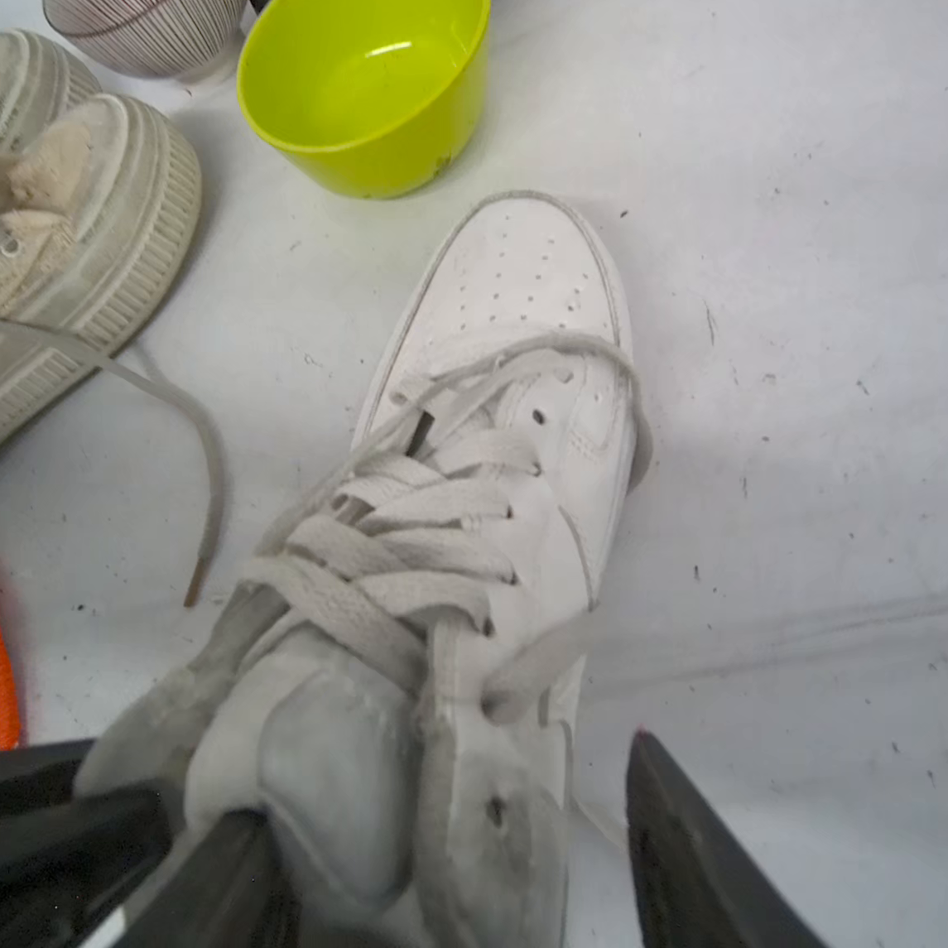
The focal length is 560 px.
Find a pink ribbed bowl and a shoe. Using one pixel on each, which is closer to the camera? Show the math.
Pink ribbed bowl: at (148, 11), depth ~ 28.3 cm
Shoe: at (413, 601), depth ~ 10.2 cm
Depths: 10.2 < 28.3
Closer: shoe
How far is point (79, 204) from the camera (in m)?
0.256
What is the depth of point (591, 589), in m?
0.134
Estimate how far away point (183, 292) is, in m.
0.288
